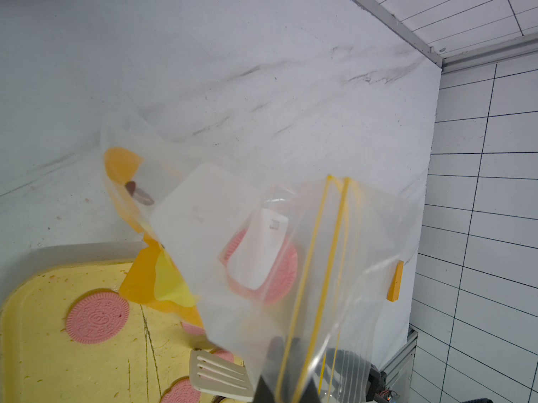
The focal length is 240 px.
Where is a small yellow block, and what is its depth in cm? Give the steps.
Position in the image: (394, 293)
Endpoints: (391, 301), (403, 261)
Size in the image = √((403 − 391)² + (301 − 261)²) = 42 px
Real size ≈ 9.6 cm
Depth = focal length × real size / size in the image = 240 × 9.6 / 42 = 54.9 cm
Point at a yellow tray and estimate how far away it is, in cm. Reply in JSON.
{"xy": [67, 381], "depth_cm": 20.1}
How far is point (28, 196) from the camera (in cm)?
17.2
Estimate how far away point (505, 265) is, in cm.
56.0
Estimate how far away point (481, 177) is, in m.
0.59
